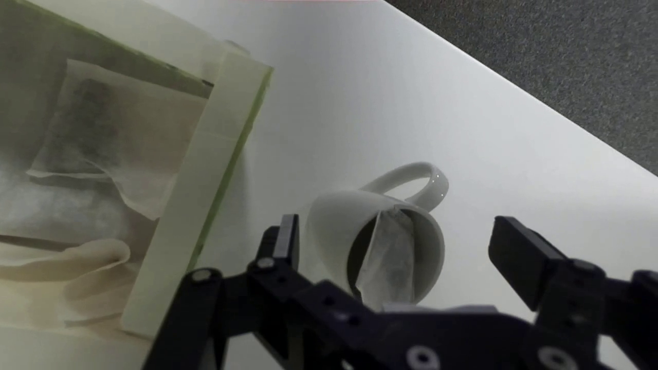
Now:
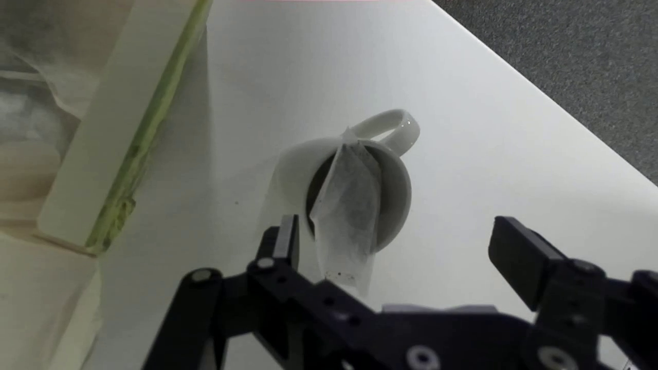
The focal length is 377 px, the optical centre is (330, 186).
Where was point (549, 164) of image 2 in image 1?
[575, 185]
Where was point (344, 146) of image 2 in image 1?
[382, 213]
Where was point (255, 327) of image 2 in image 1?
on the gripper
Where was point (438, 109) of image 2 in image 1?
[461, 144]
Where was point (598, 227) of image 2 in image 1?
[629, 242]
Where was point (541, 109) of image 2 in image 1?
[563, 134]
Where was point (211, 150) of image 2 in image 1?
[249, 206]
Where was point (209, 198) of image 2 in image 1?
[249, 250]
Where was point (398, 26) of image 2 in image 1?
[419, 71]
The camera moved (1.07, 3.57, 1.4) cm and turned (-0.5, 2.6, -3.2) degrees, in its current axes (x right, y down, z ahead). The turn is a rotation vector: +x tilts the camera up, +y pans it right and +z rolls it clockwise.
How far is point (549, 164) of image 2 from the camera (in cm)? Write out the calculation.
Match in image 1: (575, 185)
Lens distortion: small
Corrected for the turn = (575, 185) rotated by (0.5, -2.6, 3.2) degrees = (551, 195)
Disparity in y = 195 - 164 = 31 px
Pixels from centre = 195 - 186 = 9 px
Depth = (focal length * move down - pixels from centre * move ahead) / disparity = (377 * 3.57 - 9 * 1.4) / 31 = (1345.89 - 12.6) / 31 = 1333.29 / 31 = 43.0 cm
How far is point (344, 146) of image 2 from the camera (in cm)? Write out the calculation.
Match in image 1: (382, 213)
Lens distortion: small
Corrected for the turn = (382, 213) rotated by (0.5, -2.6, 3.2) degrees = (363, 212)
Disparity in y = 212 - 146 = 66 px
Pixels from centre = 212 - 186 = 26 px
Depth = (focal length * move down - pixels from centre * move ahead) / disparity = (377 * 3.57 - 26 * 1.4) / 66 = (1345.89 - 36.4) / 66 = 1309.49 / 66 = 19.8 cm
